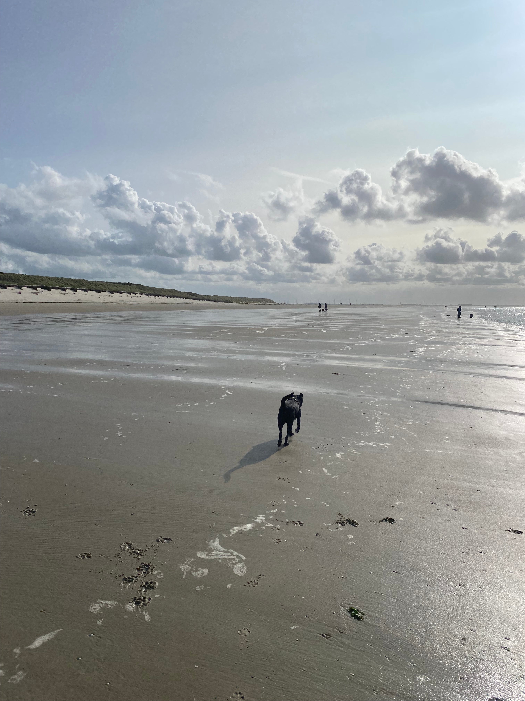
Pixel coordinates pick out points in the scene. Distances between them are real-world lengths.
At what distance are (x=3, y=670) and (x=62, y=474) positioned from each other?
3.00 metres

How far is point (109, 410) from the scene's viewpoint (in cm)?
837

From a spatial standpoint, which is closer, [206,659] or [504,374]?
[206,659]

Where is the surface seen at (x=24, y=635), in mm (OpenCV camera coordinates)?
(-1699, 2026, 2934)

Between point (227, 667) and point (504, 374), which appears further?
point (504, 374)

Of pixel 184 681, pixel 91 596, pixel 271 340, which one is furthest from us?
pixel 271 340

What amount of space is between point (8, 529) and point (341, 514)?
11.5 ft

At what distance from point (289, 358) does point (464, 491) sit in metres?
11.2

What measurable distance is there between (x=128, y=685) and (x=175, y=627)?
48 centimetres

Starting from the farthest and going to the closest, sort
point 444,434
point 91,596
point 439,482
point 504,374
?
point 504,374 > point 444,434 > point 439,482 > point 91,596

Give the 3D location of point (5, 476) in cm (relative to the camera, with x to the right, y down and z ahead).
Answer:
(-334, 163, 535)

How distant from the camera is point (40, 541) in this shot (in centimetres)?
405

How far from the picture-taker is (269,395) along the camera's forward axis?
9.81 meters

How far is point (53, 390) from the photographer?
32.2 feet

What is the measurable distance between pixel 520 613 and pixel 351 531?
5.07 ft

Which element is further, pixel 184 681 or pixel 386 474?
pixel 386 474

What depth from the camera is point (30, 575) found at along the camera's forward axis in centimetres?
355

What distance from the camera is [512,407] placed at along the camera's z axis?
9.02 metres

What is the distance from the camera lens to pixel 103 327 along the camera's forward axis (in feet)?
95.1

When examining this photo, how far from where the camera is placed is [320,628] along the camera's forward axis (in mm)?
3051

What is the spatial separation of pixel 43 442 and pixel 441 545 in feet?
19.2

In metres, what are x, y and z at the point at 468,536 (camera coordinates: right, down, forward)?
(2.12, 1.91, 4.24)

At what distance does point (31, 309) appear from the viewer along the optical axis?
163 ft
